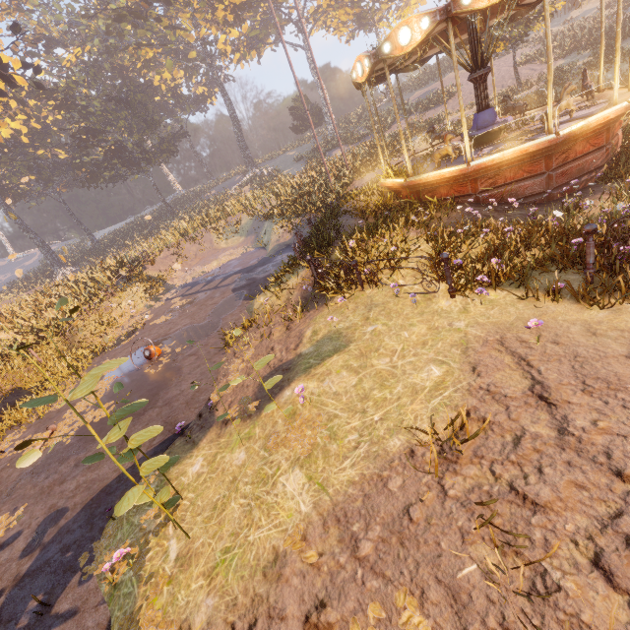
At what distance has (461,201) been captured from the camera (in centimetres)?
985

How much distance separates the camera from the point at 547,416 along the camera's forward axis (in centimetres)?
339

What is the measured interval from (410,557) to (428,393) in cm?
196

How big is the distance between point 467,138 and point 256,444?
30.6ft

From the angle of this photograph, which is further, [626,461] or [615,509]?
[626,461]

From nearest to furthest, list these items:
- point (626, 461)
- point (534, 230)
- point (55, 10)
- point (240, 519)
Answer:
point (626, 461) → point (240, 519) → point (534, 230) → point (55, 10)

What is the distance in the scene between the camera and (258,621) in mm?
2854

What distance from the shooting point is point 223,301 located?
42.2 ft

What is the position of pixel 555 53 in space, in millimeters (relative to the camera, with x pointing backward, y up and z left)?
(-24188, 20068, -18481)

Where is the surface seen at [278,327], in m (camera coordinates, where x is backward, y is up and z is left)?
(-8.32, -0.33, 0.98)

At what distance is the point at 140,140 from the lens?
39.6 meters

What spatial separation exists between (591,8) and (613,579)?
46.2 meters

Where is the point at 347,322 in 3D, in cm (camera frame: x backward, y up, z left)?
(-658, -15, -69)

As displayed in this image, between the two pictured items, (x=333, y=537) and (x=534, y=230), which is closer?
(x=333, y=537)

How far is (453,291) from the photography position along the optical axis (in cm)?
584

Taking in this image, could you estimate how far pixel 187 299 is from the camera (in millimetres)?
15242

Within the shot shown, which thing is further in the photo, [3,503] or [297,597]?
[3,503]

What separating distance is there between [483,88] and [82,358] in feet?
58.3

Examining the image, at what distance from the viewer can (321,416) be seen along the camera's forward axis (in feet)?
15.2

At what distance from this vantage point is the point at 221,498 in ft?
14.4

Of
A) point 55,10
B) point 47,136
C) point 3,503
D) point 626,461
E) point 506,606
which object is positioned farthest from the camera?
point 55,10

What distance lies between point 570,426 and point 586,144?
9230 millimetres

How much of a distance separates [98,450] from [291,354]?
15.9 feet
